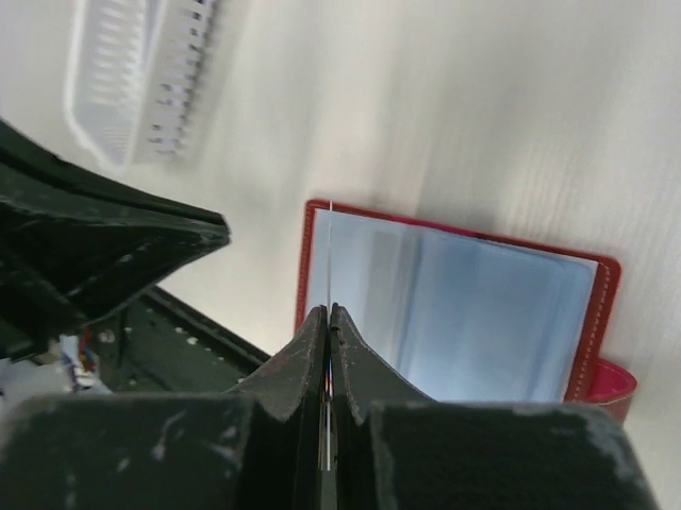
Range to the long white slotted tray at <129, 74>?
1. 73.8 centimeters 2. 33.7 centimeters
2
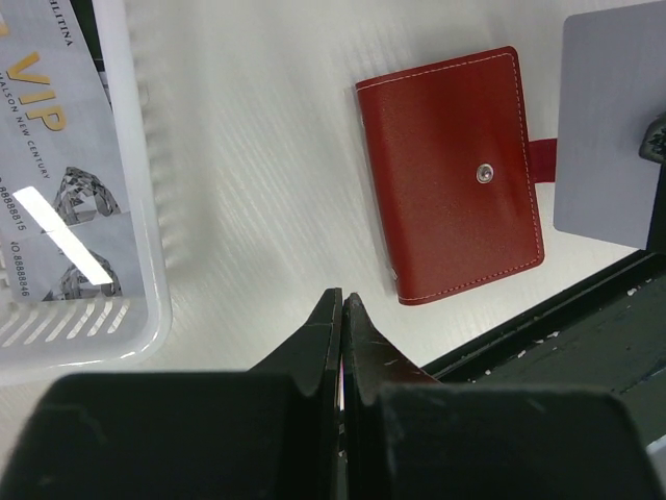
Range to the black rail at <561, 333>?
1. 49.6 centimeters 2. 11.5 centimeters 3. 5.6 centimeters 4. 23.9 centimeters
4
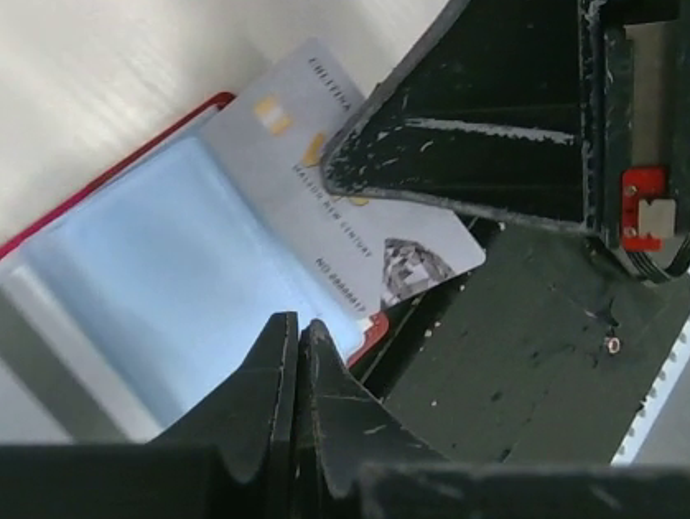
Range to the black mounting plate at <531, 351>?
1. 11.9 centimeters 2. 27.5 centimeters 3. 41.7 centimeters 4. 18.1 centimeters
2
